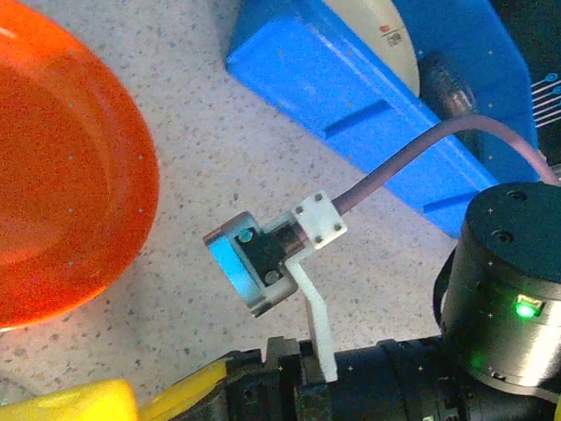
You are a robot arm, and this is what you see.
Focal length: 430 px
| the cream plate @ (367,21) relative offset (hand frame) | Right 1.9 centimeters, then up 8.3 centimeters, then forward 38.3 centimeters. |
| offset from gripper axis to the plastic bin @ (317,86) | Left 2.1 centimeters, then up 4.0 centimeters. |
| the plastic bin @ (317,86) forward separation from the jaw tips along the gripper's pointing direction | 24.4 centimeters. |
